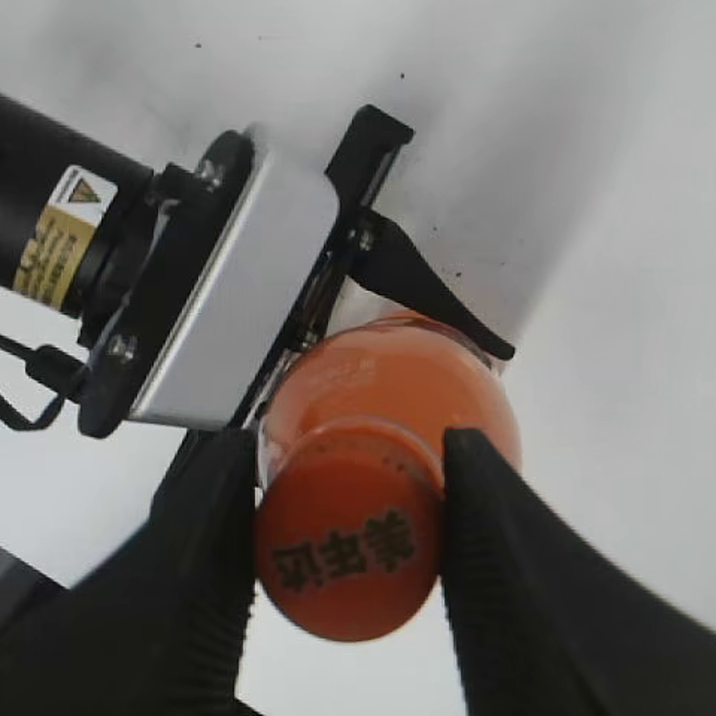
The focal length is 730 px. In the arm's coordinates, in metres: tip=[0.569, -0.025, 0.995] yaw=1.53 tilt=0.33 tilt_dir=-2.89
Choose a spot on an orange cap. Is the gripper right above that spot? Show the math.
Orange cap: at (349, 551)
Spot straight below the gripper: (352, 485)
Error right in the image ≈ 0.001 m
Error up in the image ≈ -0.005 m
Image right, in the arm's axes = (cos(yaw), sin(yaw)) = (cos(1.53), sin(1.53)) = (0.041, 0.999)
Image up, in the arm's axes = (-sin(yaw), cos(yaw)) = (-0.999, 0.041)
Move = error right × image right + error up × image up = 0.001 × (0.041, 0.999) + (-0.005) × (-0.999, 0.041) = (0.005, 0.001) m
Goal = tip + move = (0.569, -0.025) + (0.005, 0.001) = (0.574, -0.024) m
Length of the move = √(0.005² + 0.001²) = 0.005 m
Lined up (within 0.02 m)? 0.005 < 0.02, so yes
